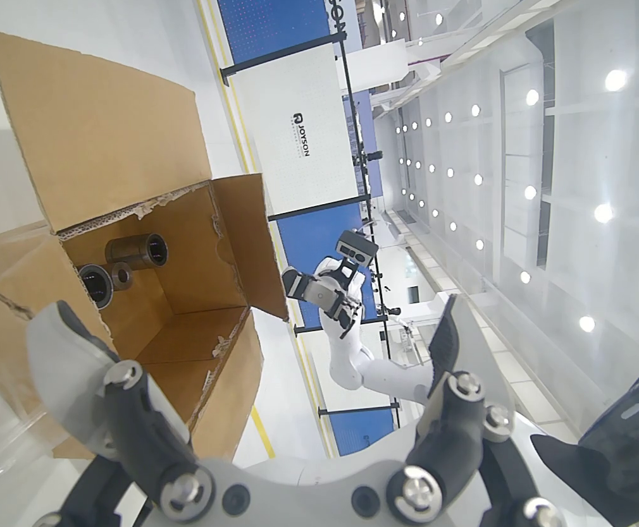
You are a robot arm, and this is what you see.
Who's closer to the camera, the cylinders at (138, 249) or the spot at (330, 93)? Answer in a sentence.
That would be the cylinders at (138, 249).
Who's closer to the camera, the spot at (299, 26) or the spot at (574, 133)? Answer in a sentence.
That would be the spot at (299, 26).
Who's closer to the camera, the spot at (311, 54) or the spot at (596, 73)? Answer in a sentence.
That would be the spot at (311, 54).
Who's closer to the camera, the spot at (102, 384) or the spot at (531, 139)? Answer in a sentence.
That would be the spot at (102, 384).
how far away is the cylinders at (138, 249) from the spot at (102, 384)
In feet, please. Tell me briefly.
Best guess: 1.3 feet.
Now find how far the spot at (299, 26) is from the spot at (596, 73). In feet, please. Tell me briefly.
Looks like 14.0 feet.
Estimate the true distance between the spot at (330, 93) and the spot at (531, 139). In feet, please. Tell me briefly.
About 14.6 feet apart.
